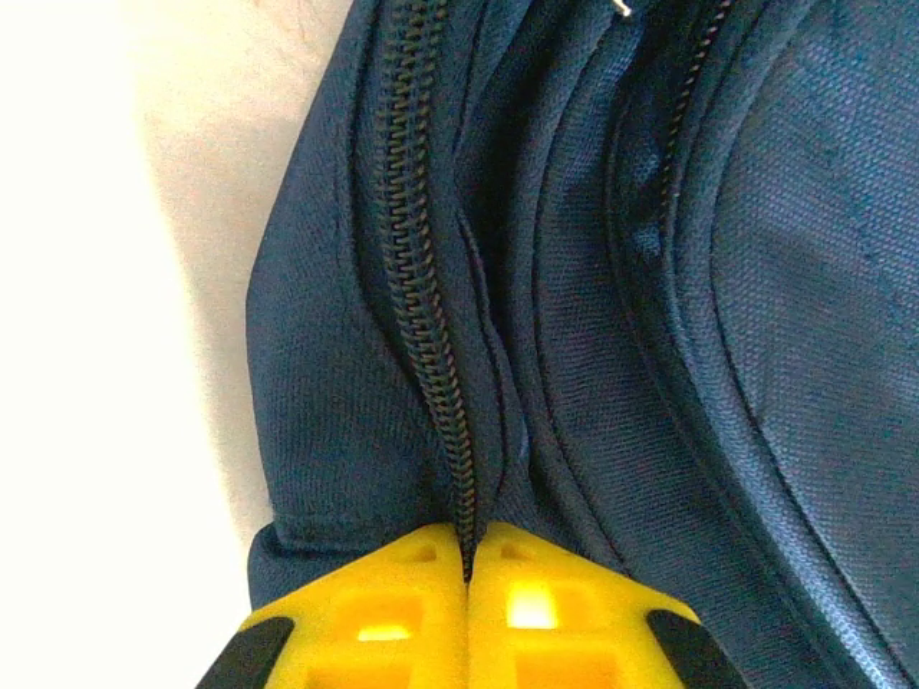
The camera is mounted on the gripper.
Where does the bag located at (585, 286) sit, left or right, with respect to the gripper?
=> Right.
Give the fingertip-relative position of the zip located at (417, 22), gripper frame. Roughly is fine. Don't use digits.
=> Left: one centimetre, up: eight centimetres, forward: two centimetres.
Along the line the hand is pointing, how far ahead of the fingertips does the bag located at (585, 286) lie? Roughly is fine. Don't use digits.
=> Three centimetres.
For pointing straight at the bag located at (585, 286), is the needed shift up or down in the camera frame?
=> Up.
